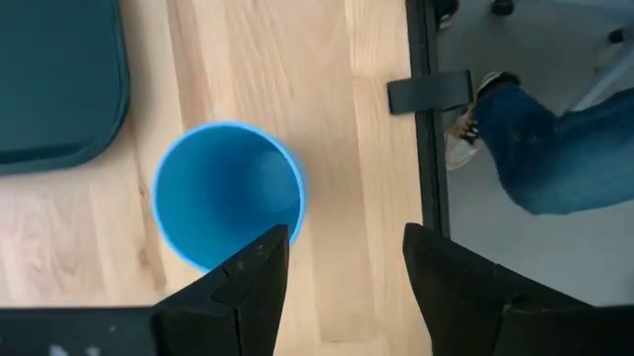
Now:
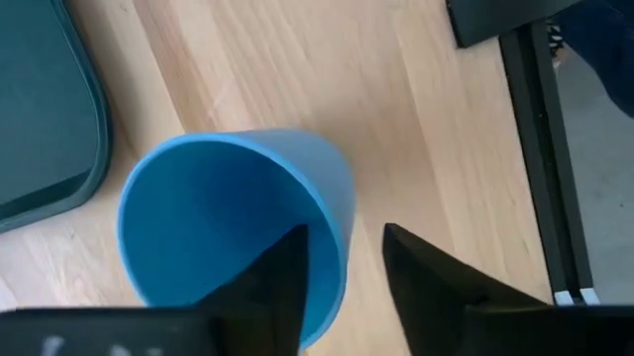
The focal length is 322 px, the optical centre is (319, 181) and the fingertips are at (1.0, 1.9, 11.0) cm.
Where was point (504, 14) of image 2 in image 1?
[420, 99]
